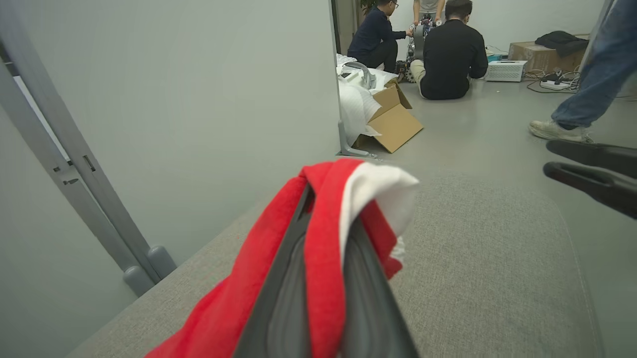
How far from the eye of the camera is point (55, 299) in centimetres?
39.5

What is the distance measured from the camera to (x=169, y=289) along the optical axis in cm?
29.8

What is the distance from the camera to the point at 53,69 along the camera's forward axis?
1.193ft

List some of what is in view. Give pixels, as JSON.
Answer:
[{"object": "floor", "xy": [455, 126]}]

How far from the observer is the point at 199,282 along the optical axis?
311mm

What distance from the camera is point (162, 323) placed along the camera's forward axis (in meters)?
0.252

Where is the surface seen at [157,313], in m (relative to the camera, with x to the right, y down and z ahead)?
(-0.182, 0.161, 0.265)

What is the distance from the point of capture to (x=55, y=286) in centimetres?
39.6

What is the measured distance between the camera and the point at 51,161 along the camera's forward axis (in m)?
0.366

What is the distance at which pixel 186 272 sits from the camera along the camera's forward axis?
0.327 m

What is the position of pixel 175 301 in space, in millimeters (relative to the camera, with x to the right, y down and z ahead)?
(-169, 155, 281)
